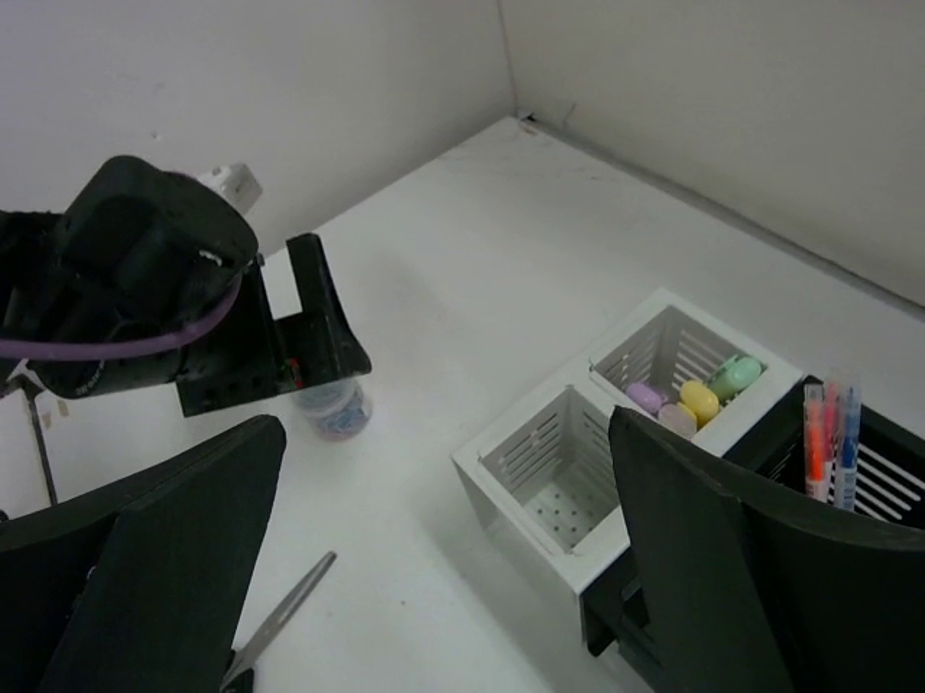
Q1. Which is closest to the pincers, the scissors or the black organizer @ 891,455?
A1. the black organizer

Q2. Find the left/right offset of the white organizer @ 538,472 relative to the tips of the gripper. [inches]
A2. right by 2.2 inches

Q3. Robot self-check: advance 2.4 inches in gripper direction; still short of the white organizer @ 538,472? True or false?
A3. true

